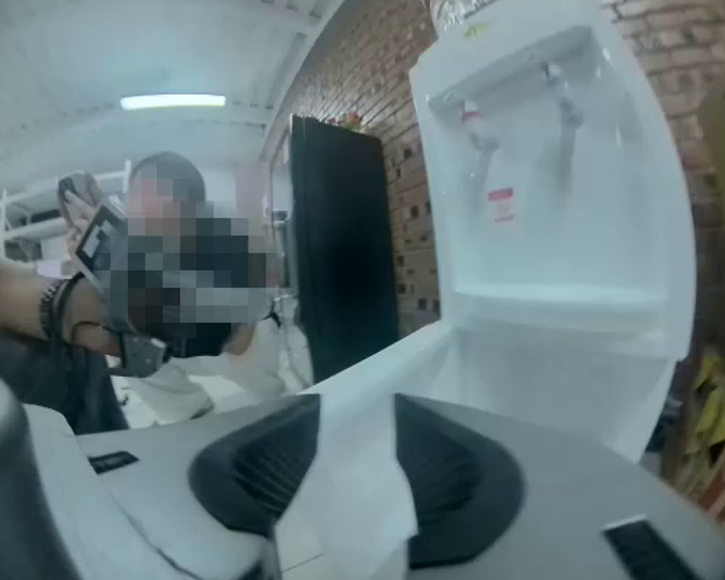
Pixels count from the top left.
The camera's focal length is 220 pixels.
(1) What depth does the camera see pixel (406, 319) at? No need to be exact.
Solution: 917 millimetres
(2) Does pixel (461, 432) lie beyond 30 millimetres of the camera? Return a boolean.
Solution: true
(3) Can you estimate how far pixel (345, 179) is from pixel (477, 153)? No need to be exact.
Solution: 647 millimetres
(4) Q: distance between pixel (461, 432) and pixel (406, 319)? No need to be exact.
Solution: 871 millimetres
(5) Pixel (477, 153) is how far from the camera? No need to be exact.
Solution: 260 millimetres
